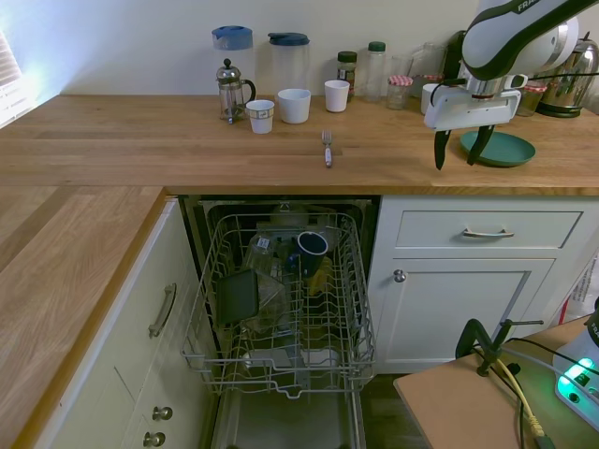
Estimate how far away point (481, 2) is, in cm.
63.6
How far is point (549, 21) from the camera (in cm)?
47.7
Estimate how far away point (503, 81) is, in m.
0.685
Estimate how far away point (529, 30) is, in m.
0.499
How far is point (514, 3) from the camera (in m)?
0.509
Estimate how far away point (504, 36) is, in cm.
52.6
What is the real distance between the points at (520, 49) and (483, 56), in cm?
4.8
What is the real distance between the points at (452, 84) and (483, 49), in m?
0.152
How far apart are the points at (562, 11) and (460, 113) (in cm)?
27.1
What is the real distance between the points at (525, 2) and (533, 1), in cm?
1.0
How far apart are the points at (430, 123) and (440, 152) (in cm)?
8.3
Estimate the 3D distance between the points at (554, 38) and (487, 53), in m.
0.106
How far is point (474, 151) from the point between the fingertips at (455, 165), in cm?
4.9
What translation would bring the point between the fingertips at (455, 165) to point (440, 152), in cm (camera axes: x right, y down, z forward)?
-5.1, -2.1, -4.4
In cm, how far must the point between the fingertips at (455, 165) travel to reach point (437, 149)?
7.1
